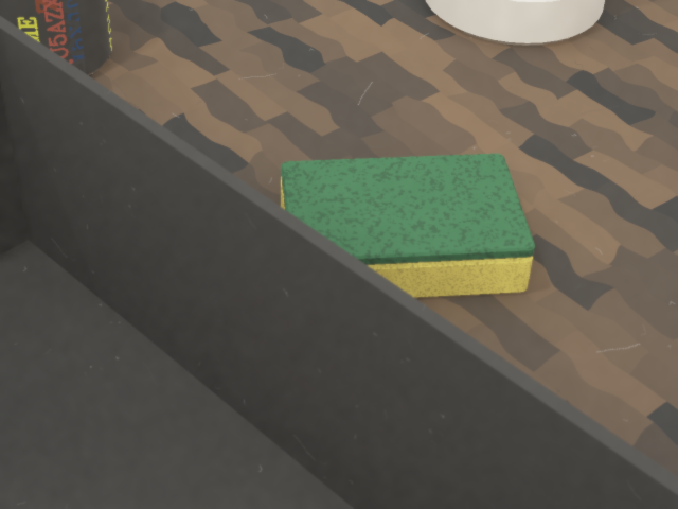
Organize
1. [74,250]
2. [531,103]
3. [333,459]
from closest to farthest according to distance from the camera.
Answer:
[333,459]
[74,250]
[531,103]

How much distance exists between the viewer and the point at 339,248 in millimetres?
392

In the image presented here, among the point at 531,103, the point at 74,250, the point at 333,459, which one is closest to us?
the point at 333,459

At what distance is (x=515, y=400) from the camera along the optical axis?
13.99 inches

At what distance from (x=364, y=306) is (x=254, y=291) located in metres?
0.06

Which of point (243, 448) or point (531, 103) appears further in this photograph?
point (531, 103)

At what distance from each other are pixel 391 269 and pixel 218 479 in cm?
12.5

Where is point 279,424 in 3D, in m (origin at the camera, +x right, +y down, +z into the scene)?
(-0.023, 0.066, 0.471)

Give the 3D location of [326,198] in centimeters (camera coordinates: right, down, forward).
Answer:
(-0.6, -2.5, 55.5)

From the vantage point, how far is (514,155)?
63.2cm

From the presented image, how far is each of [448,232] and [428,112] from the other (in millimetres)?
134

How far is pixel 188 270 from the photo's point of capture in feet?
1.52

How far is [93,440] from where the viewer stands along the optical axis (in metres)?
0.48

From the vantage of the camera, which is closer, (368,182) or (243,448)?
(243,448)

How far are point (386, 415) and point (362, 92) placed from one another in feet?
0.97

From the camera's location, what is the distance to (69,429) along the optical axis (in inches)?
18.97

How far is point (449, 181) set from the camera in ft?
1.86

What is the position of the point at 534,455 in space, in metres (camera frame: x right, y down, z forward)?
(0.058, 0.060, 0.361)

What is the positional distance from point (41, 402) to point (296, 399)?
112 millimetres

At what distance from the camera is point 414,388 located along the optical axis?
0.39m

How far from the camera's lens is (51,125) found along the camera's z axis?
0.49 m

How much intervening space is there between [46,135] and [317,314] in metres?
0.16
